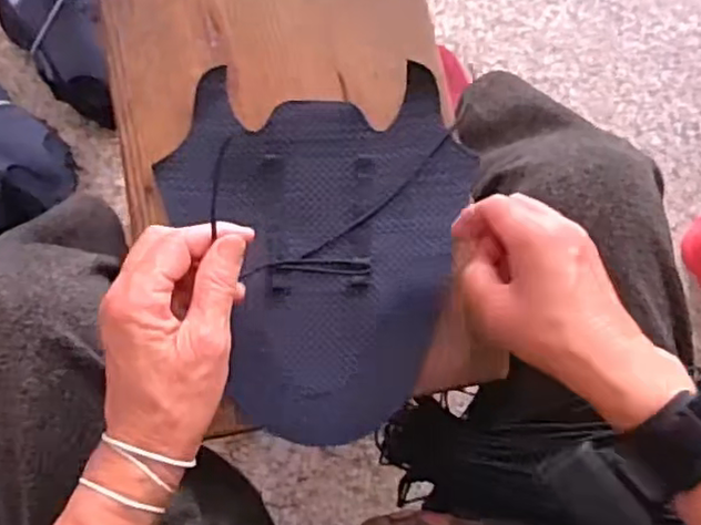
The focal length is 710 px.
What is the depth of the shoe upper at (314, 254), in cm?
47.4
